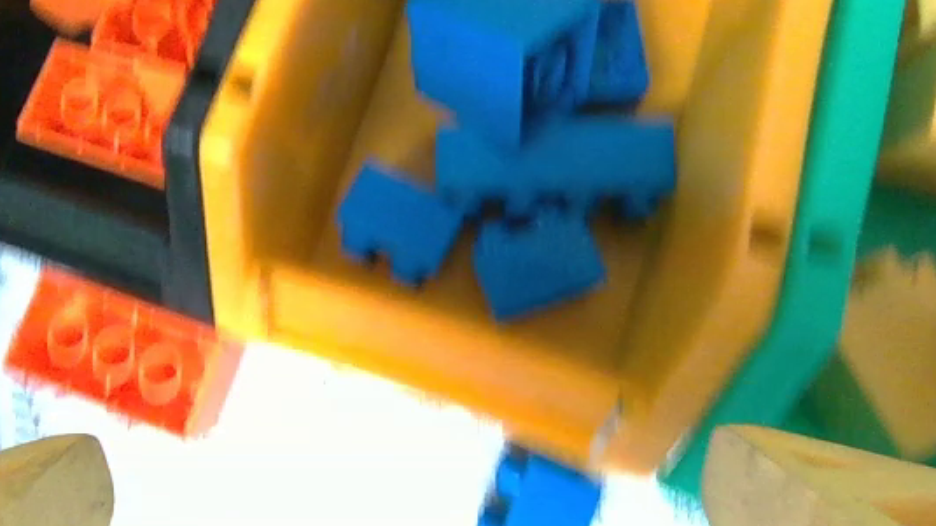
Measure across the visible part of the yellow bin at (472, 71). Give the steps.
Real span ≈ 12.0 cm
Edges: (247, 26), (804, 139)
Span in pixels = √((804 − 247)² + (139 − 26)²) = 568 px
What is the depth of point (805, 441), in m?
0.084
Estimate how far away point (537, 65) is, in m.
0.175
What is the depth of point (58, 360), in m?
0.203
